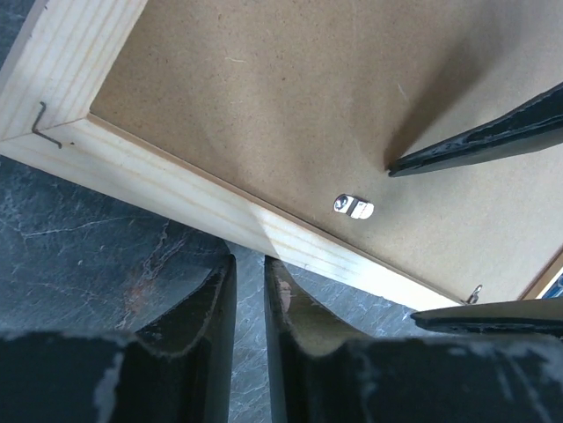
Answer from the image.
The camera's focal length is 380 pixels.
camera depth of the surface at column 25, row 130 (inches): 3.2
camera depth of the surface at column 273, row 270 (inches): 4.7
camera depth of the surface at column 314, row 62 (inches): 4.5
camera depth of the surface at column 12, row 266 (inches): 4.0
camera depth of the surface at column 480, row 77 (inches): 6.4
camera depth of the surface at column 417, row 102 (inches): 5.9
